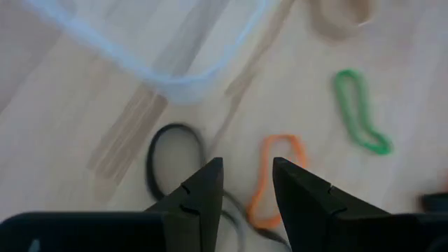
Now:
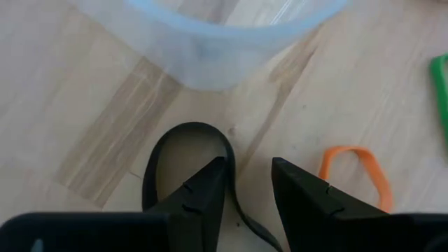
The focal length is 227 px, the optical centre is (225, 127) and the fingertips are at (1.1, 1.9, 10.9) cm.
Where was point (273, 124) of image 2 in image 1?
[230, 124]
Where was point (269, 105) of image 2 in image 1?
[226, 111]
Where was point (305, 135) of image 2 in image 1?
[252, 129]
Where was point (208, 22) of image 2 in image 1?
[184, 61]
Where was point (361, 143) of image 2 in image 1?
[290, 132]
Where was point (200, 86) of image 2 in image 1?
[180, 102]
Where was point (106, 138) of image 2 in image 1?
[119, 137]
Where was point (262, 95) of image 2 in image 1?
[222, 105]
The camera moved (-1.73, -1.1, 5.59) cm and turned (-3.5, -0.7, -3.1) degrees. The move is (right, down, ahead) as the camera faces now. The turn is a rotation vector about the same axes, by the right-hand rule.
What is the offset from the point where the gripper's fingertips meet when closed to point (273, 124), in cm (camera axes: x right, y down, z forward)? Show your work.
Same point in image 1: (230, 124)
Lens distortion: small
Corrected for the turn = (230, 124) rotated by (3.5, 0.7, 3.1) degrees = (233, 110)
Parallax in x = 233 - 273 = -40 px
Pixels from centre = 233 - 225 = 8 px
Depth = (focal length * move right - pixels from centre * move ahead) / parallax = (227 * (-1.73) - 8 * 5.59) / (-40) = (-392.71 - 44.72) / (-40) = -437.43 / (-40) = 10.9 cm
Right of the camera = (x - centre x) * depth / focal length = (273 - 225) * 10.9 / 227 = 2.3 cm
Down from the camera = (y - centre y) * depth / focal length = (124 - 127) * 10.9 / 227 = -0.1 cm
Offset = (right, down, depth) - fingertips = (2.3, -0.1, 10.9) - (1.1, 1.9, 10.9) = (1.2, -2.0, 0.0) cm
Between the fingers? no
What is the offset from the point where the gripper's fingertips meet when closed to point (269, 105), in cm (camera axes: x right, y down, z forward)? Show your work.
Same point in image 1: (226, 111)
Lens distortion: small
Corrected for the turn = (226, 111) rotated by (3.5, 0.7, 3.1) degrees = (230, 97)
Parallax in x = 230 - 269 = -39 px
Pixels from centre = 230 - 225 = 5 px
Depth = (focal length * move right - pixels from centre * move ahead) / parallax = (227 * (-1.73) - 5 * 5.59) / (-39) = (-392.71 - 27.95) / (-39) = -420.66 / (-39) = 10.8 cm
Right of the camera = (x - centre x) * depth / focal length = (269 - 225) * 10.8 / 227 = 2.1 cm
Down from the camera = (y - centre y) * depth / focal length = (105 - 127) * 10.8 / 227 = -1.0 cm
Offset = (right, down, depth) - fingertips = (2.1, -1.0, 10.8) - (1.1, 1.9, 10.9) = (1.0, -2.9, -0.1) cm
Between the fingers? no
